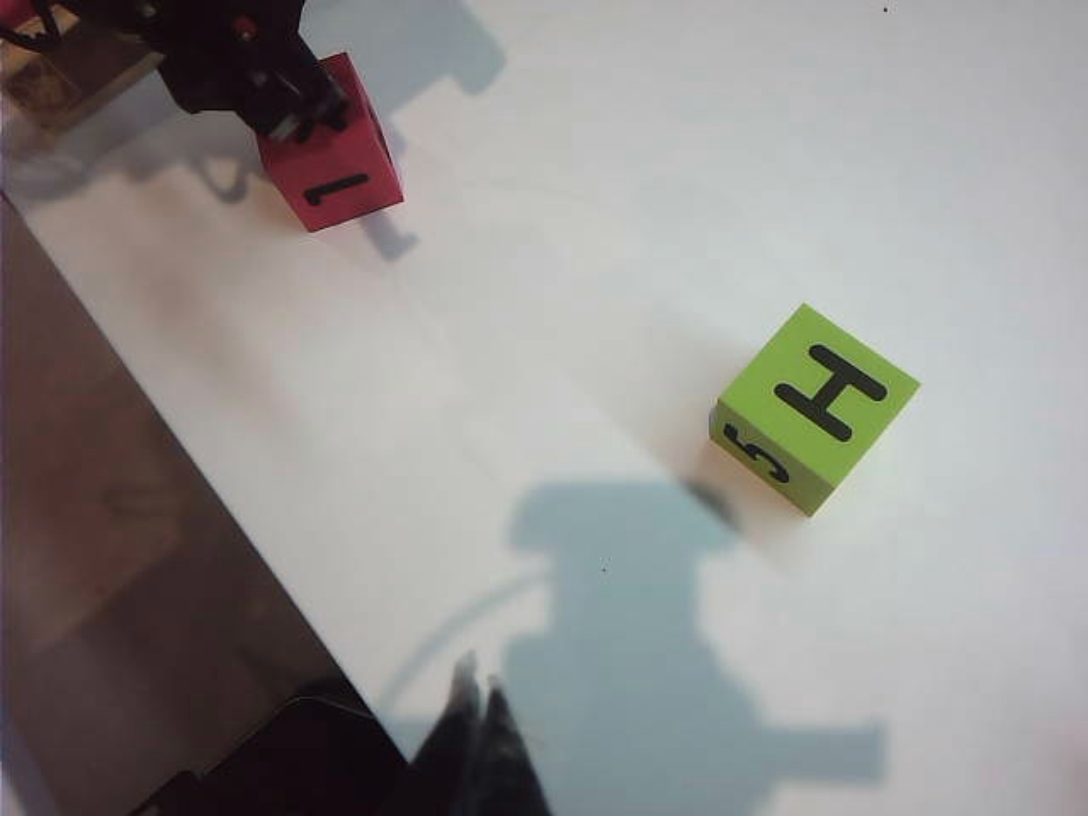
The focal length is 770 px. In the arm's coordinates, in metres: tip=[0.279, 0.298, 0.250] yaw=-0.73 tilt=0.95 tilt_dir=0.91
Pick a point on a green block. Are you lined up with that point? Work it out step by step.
Green block: at (818, 395)
Spot straight below the gripper: (594, 722)
Gap right in the image ≈ 0.085 m
Gap up in the image ≈ 0.111 m
Image right, in the arm's axes = (cos(yaw), sin(yaw)) = (cos(-0.73), sin(-0.73)) = (0.745, -0.667)
Image up, in the arm's axes = (-sin(yaw), cos(yaw)) = (0.667, 0.745)
Move = gap right × image right + gap up × image up = 0.085 × (0.745, -0.667) + 0.111 × (0.667, 0.745) = (0.137, 0.026) m
Goal = tip + move = (0.279, 0.298) + (0.137, 0.026) = (0.416, 0.324) m
Length of the move = √(0.137² + 0.026²) = 0.139 m
Lined up (within 0.02 m)? 0.139 ≥ 0.02, so no
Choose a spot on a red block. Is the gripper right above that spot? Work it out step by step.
Red block: at (337, 177)
Spot straight below the gripper: (594, 722)
Gap right in the image ≈ -0.116 m
Gap up in the image ≈ 0.230 m
Image right, in the arm's axes = (cos(yaw), sin(yaw)) = (cos(-0.73), sin(-0.73)) = (0.745, -0.667)
Image up, in the arm's axes = (-sin(yaw), cos(yaw)) = (0.667, 0.745)
Move = gap right × image right + gap up × image up = -0.116 × (0.745, -0.667) + 0.230 × (0.667, 0.745) = (0.067, 0.249) m
Goal = tip + move = (0.279, 0.298) + (0.067, 0.249) = (0.346, 0.547) m
Length of the move = √(0.067² + 0.249²) = 0.258 m
Lined up (within 0.02 m)? 0.258 ≥ 0.02, so no
